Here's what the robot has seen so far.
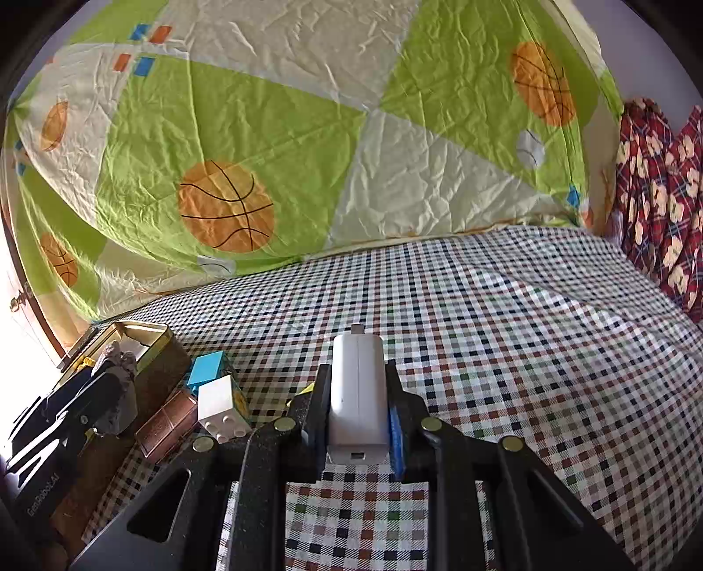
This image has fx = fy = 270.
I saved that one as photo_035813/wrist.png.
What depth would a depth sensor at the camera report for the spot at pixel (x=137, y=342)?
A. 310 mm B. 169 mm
A

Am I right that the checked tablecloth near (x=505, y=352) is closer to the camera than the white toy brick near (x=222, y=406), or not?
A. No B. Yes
A

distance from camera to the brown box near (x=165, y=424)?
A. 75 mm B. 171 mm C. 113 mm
B

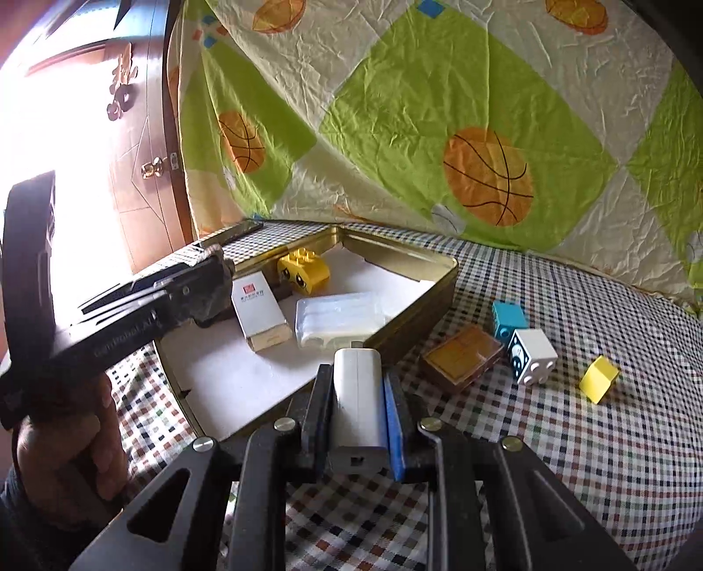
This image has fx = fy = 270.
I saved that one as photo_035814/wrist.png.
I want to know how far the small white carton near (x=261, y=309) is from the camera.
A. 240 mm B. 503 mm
A

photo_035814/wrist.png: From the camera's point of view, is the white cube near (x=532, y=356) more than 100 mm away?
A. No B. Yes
B

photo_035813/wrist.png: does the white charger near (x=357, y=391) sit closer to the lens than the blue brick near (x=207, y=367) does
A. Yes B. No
A

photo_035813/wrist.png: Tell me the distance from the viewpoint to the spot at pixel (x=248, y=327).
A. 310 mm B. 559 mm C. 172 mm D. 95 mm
A

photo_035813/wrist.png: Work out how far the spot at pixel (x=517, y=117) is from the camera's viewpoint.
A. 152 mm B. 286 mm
B

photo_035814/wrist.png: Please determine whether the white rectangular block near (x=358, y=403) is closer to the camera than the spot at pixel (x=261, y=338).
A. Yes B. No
A

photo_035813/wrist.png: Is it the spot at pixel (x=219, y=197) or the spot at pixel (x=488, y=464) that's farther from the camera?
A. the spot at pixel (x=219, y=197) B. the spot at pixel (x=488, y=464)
A

